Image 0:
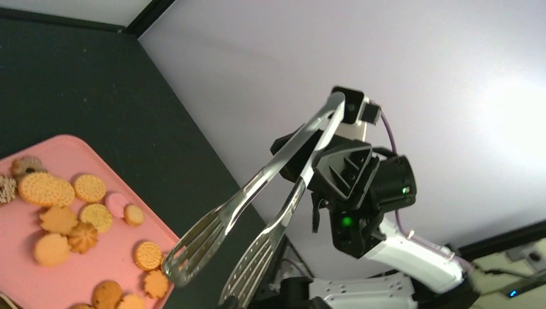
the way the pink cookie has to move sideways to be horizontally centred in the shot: right.
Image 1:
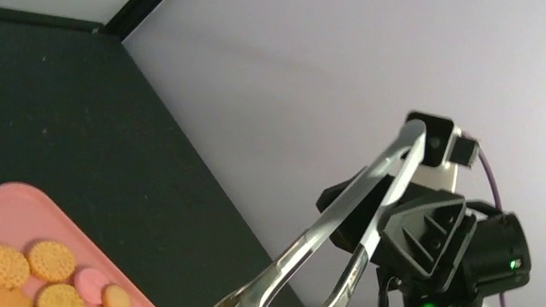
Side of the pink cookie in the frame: left.
